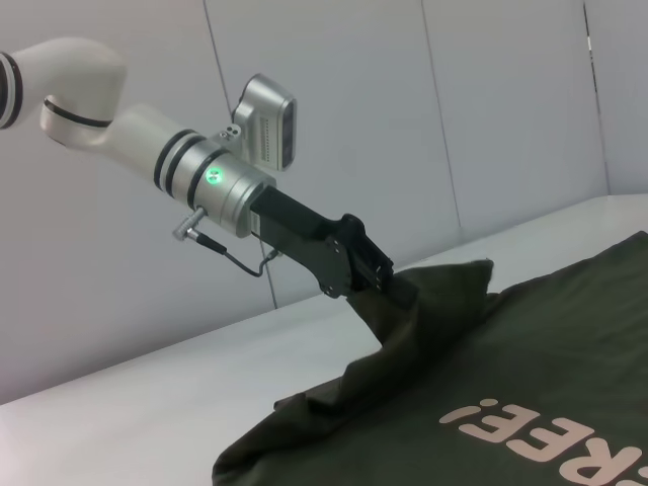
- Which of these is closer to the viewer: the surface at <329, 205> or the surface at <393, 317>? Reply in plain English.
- Of the two, the surface at <329, 205> and the surface at <393, 317>, the one nearest the camera is the surface at <393, 317>.
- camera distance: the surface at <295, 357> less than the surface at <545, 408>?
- no
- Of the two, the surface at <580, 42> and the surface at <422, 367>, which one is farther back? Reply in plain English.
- Of the pair the surface at <580, 42> and the surface at <422, 367>, the one farther out is the surface at <580, 42>.
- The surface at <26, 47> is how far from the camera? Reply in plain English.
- The surface at <26, 47> has a depth from the camera of 0.813 meters.
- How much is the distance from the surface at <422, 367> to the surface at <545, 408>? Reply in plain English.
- As the crow flies, the surface at <422, 367> to the surface at <545, 408> is 0.131 meters.
